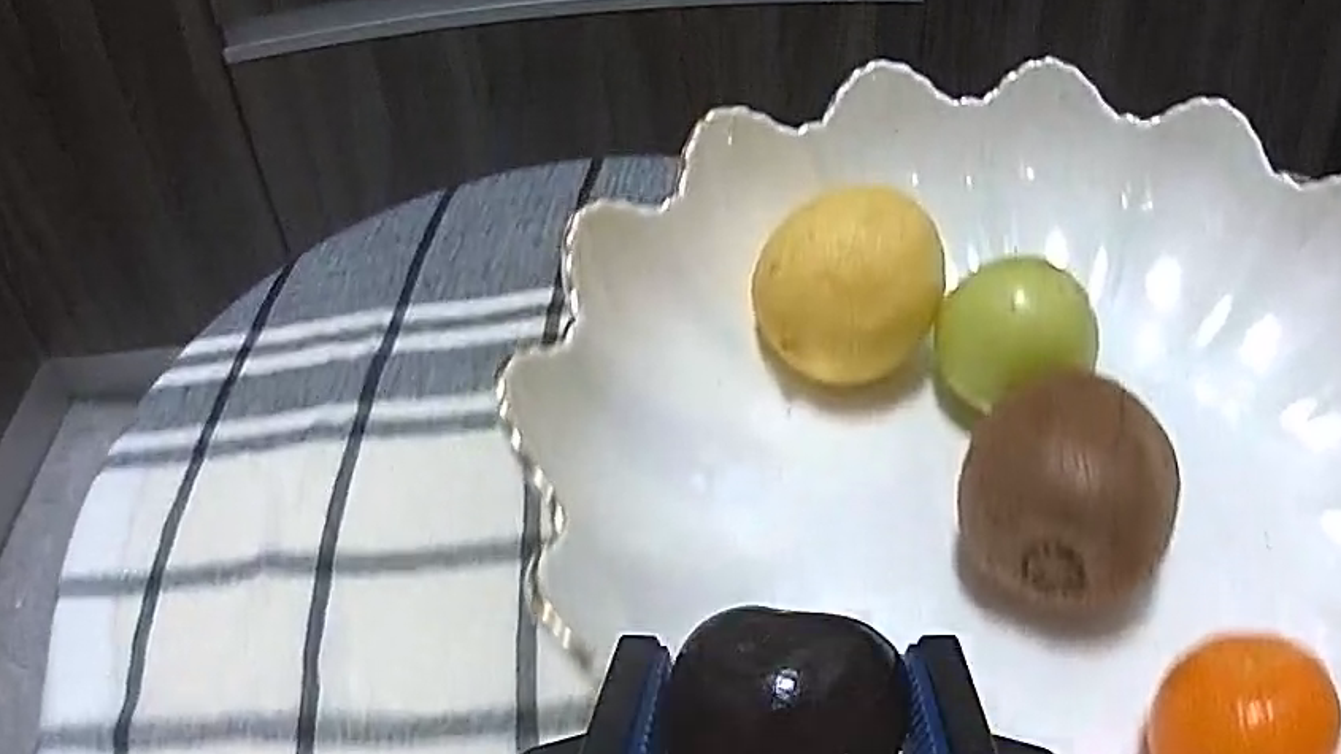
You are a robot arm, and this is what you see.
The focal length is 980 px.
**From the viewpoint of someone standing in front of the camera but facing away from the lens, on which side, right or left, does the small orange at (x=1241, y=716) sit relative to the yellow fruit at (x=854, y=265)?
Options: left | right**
right

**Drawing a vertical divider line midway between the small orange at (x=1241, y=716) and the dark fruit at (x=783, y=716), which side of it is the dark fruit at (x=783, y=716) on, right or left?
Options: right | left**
left

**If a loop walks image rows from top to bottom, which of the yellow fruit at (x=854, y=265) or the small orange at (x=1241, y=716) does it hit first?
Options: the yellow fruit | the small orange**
the yellow fruit

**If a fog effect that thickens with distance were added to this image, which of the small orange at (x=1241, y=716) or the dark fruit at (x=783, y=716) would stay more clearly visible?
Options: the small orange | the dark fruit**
the dark fruit

